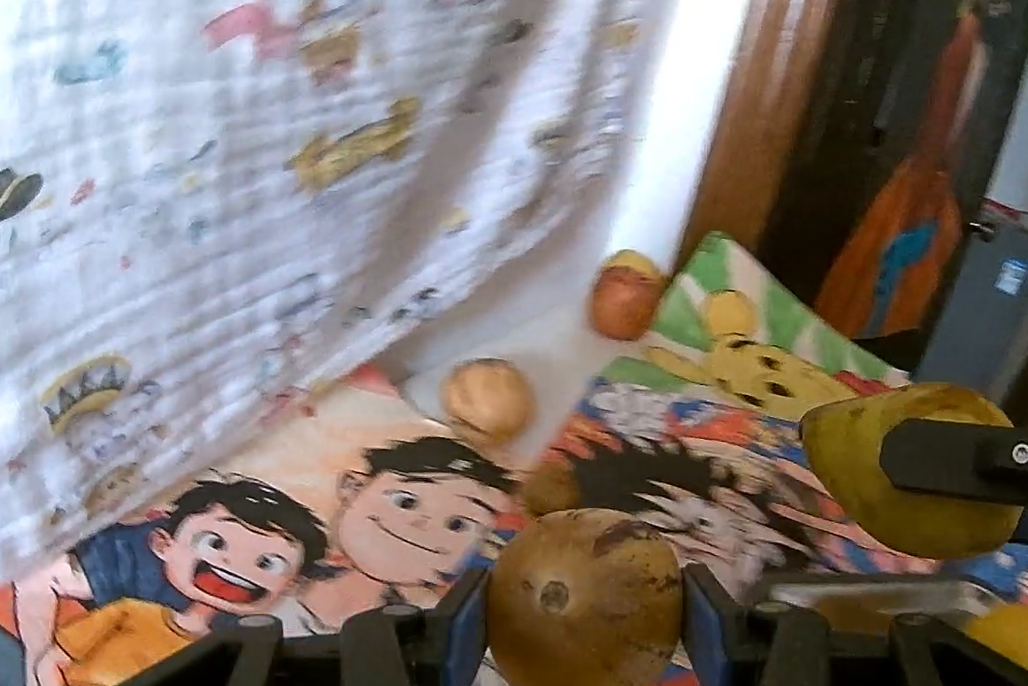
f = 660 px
> From where the camera stands, is the small brown fruit at (551, 489) or the red apple at (625, 304) closer?
small brown fruit
> which is nearer, the cartoon-print mat at (253, 560) or the white printed cloth at (226, 118)
white printed cloth
> Jaw opening for the striped round fruit at (487, 398) in cm? Number only.
5.3
